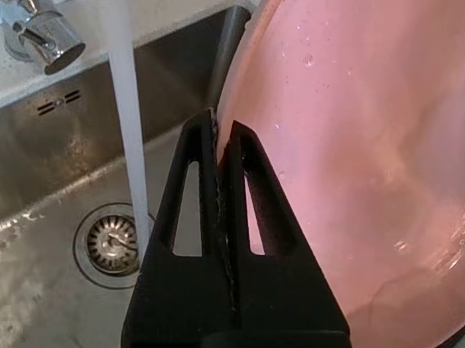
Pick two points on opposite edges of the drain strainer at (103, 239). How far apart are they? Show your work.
Physical span ≈ 11.3 cm
Edges: (101, 207), (108, 287)
Span in the image = √((108 - 101)² + (287 - 207)²) = 80 px
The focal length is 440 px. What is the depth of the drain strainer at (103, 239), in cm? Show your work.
Depth = focal length · physical span / span in the image = 440 · 11.3 / 80 = 62.1 cm
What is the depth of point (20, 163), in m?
0.521
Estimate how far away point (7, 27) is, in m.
0.425
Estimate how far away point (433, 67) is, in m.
0.184
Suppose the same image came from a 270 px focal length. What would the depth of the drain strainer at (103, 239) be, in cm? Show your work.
Depth = focal length · physical span / span in the image = 270 · 11.3 / 80 = 38.1 cm
